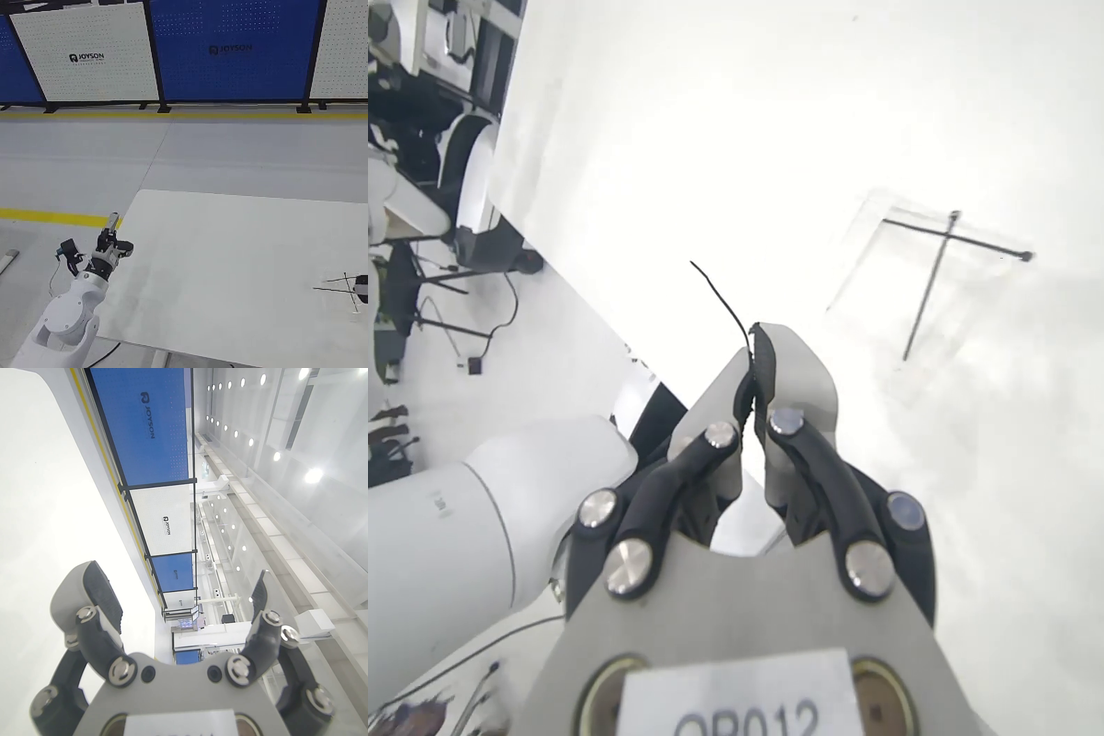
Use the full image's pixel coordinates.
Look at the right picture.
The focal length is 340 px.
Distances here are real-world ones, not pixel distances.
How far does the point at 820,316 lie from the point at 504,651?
363.0 centimetres

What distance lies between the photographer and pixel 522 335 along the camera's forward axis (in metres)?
2.034

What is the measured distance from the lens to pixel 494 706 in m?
2.679

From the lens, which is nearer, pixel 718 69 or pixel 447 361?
pixel 718 69

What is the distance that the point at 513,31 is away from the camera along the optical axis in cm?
108.9

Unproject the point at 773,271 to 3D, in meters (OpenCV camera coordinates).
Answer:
(0.036, -0.086, 0.271)

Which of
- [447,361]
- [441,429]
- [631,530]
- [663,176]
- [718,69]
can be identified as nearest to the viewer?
[631,530]

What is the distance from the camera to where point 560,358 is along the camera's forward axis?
5.960ft

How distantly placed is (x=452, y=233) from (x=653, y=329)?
1840 millimetres

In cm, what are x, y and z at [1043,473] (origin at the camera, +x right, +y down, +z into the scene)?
(18.8, 6.4, 18.0)

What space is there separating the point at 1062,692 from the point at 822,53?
467 mm

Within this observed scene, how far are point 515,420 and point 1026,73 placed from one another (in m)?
2.665

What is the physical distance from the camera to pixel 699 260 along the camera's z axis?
316mm

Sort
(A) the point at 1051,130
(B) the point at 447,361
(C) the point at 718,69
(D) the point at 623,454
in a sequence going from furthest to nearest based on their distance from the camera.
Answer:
(B) the point at 447,361, (D) the point at 623,454, (C) the point at 718,69, (A) the point at 1051,130

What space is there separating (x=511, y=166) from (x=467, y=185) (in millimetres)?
1346

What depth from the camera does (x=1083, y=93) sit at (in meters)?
0.150

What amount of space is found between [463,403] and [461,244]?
170.0 cm

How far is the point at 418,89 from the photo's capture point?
5.525 ft

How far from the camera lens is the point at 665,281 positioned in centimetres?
34.5

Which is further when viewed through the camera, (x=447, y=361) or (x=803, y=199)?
(x=447, y=361)

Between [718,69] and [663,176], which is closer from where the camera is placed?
[718,69]

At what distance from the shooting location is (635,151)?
359 millimetres

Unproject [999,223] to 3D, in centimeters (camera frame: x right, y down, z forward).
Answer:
(16.7, -9.1, 18.0)
